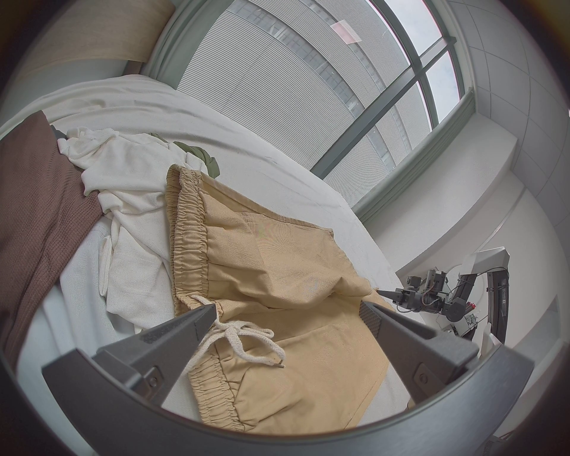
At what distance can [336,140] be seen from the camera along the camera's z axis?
1.262 m

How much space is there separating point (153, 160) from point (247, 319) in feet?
0.719

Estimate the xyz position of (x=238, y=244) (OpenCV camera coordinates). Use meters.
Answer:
(-0.045, 0.016, 0.145)

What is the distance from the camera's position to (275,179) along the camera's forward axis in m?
0.512

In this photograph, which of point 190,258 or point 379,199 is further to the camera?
point 379,199

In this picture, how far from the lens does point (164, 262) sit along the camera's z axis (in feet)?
0.379

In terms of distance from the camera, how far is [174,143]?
0.235 meters

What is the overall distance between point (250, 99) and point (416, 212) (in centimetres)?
210.0

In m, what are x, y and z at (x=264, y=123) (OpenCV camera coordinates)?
(-0.148, -0.779, 0.998)

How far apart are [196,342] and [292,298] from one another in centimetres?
11.1

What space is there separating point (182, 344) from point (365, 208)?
200.0 cm

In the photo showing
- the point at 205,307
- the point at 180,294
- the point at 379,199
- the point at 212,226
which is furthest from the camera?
the point at 379,199

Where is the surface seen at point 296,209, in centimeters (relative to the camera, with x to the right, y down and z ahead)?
(3.4, -5.6, 46.0)

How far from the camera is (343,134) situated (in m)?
1.232

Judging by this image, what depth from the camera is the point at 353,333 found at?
0.848 ft

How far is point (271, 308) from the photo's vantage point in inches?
6.13

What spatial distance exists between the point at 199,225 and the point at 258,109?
1151 mm

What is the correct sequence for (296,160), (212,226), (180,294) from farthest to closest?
(296,160) > (212,226) > (180,294)

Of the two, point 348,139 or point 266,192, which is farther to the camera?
point 348,139

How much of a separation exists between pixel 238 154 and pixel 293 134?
87.8 centimetres

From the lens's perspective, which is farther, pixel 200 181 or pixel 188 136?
pixel 188 136

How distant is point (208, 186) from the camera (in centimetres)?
18.8

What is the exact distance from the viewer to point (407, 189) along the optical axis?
5.382ft
